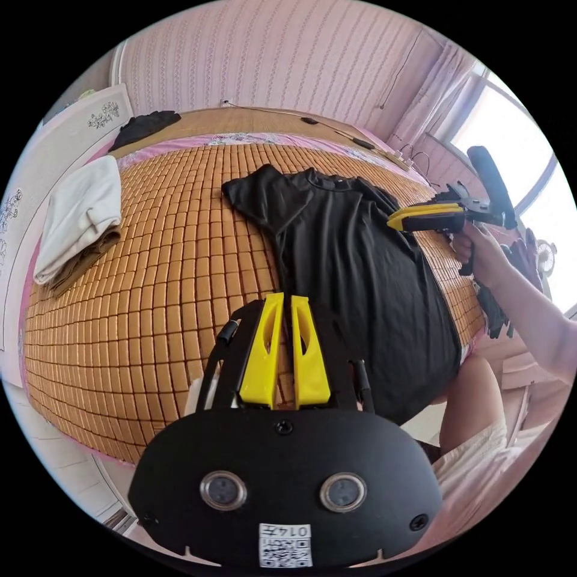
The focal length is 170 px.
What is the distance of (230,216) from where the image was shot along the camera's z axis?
1.128ft

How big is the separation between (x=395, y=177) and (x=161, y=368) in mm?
1227

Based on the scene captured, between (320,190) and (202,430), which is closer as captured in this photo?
(202,430)

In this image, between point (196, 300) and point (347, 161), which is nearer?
point (196, 300)

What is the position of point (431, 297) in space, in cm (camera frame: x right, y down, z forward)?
(38.5, 0.8, 36.9)

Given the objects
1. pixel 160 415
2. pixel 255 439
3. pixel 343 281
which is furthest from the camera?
pixel 343 281

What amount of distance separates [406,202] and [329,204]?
0.47 meters

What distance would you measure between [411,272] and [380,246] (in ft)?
0.36

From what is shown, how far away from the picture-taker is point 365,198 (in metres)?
0.48

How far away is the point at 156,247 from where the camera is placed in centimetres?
27.5

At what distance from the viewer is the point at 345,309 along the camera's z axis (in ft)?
0.97

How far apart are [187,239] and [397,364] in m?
0.49

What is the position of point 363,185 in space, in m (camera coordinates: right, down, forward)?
(0.250, -0.379, 0.487)

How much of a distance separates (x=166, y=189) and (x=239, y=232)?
295 millimetres

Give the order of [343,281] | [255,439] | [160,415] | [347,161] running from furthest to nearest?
[347,161] > [343,281] > [160,415] > [255,439]

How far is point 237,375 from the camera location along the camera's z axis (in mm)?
66

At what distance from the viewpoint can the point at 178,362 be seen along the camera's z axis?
0.21 meters

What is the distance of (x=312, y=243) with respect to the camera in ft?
1.13

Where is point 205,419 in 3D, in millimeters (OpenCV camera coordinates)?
(-30, 44, 45)

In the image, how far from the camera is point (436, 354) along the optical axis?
0.31m

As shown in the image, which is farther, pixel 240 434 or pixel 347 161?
pixel 347 161

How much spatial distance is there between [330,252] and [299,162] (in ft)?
1.42

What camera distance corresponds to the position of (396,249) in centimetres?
38.9
